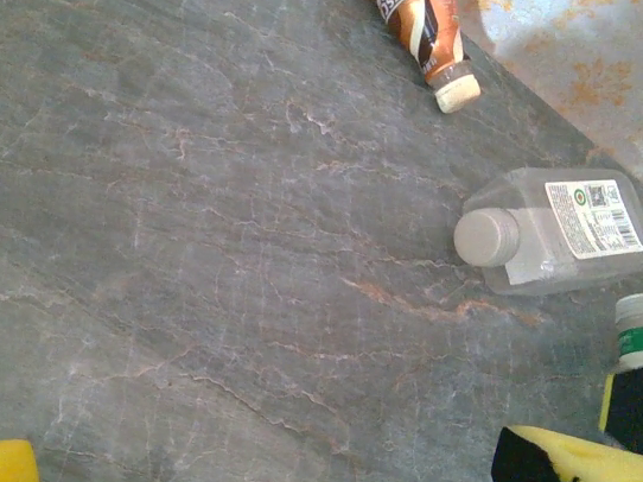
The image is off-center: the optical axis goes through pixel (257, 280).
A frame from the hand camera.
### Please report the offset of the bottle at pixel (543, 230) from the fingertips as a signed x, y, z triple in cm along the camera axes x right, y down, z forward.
19.1, -6.8, 21.7

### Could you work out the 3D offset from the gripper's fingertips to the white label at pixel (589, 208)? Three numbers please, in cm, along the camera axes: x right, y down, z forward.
24.5, -8.8, 24.9

